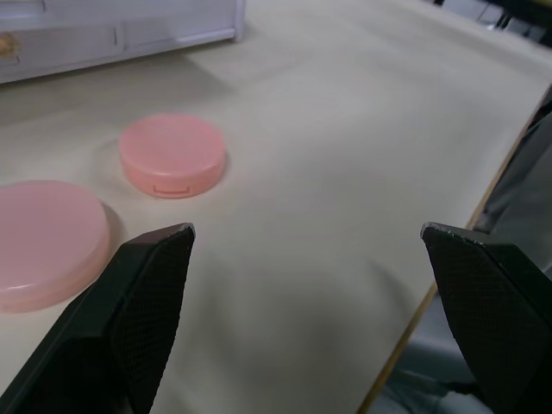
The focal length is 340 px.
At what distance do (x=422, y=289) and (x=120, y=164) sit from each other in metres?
0.164

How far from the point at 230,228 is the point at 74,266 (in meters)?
0.066

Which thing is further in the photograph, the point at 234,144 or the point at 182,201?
the point at 234,144

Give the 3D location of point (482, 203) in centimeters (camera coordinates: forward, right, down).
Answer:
(21.9, 13.6, -0.1)

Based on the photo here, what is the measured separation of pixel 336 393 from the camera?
0.385 feet

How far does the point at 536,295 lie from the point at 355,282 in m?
0.094

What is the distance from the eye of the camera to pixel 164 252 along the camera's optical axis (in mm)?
77

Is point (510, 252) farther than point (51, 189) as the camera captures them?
No

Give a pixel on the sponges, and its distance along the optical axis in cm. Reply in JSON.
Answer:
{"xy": [172, 154], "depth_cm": 17.6}

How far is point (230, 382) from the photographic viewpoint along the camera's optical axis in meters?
0.107

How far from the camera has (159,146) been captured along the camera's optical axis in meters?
0.178

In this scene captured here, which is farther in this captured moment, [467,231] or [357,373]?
[357,373]

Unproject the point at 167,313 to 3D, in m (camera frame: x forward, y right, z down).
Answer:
(0.078, -0.025, 0.025)

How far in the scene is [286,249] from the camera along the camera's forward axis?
0.517ft

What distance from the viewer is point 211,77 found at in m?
0.267

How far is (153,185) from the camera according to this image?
6.45 inches

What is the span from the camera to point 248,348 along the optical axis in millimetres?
118

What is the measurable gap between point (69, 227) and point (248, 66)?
0.702 ft
